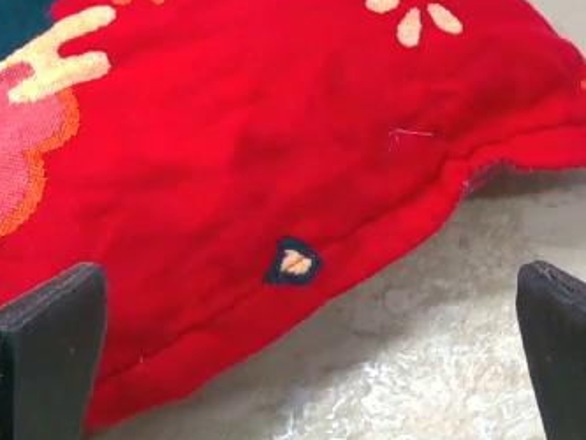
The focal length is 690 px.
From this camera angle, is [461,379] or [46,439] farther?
[461,379]

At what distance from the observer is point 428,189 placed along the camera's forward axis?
248 mm

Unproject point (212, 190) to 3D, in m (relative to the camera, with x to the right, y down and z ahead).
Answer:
(-0.025, -0.009, 0.217)

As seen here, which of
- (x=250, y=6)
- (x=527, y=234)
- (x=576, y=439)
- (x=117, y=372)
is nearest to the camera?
(x=576, y=439)

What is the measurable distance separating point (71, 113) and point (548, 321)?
0.514ft

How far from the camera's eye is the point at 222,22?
241 millimetres

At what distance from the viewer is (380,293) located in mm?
288

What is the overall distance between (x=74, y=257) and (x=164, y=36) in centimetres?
8.4

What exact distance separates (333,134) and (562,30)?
0.215 meters

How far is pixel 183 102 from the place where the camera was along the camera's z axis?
0.736 ft

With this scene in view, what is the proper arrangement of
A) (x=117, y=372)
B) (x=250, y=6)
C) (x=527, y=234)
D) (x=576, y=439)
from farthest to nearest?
1. (x=527, y=234)
2. (x=250, y=6)
3. (x=117, y=372)
4. (x=576, y=439)

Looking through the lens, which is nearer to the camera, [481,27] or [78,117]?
[78,117]

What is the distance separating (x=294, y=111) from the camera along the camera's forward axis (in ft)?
0.752

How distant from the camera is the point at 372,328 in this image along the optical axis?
279mm

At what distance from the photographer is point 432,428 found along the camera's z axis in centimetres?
25.7

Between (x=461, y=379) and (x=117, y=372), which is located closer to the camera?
(x=117, y=372)

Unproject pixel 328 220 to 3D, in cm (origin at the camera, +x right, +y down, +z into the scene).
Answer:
(1.2, 0.0, 23.3)

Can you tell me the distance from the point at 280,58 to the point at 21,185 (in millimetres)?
93

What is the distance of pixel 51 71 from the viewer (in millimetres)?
227

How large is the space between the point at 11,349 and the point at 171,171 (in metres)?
0.116

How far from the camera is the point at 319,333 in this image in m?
0.278

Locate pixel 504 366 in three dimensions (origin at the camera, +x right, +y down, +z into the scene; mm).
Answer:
(83, 57, 269)

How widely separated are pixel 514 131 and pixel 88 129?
0.506 ft
